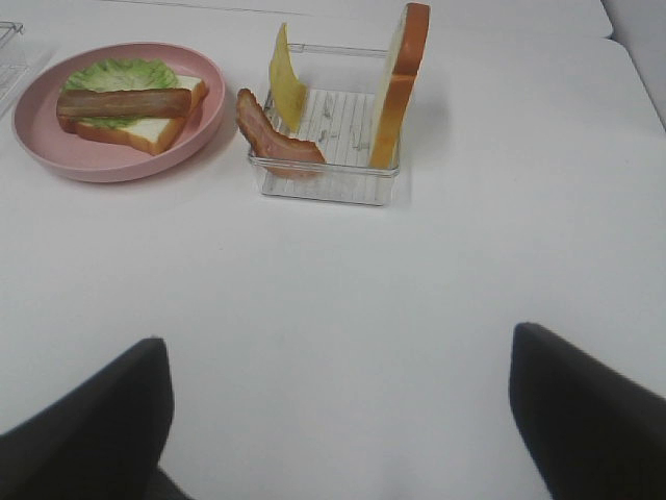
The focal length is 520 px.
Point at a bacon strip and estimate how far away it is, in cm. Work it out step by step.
Location: (160, 103)
Edges: (57, 103), (189, 103)
Apparent size = 189 - 57 = 132 px
True size: about 12.6 cm
Distance = focal length * true size / apparent size = 520 * 12.6 / 132 = 49.6 cm
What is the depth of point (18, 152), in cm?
51.4
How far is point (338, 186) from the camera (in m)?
0.46
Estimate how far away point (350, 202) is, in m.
0.48
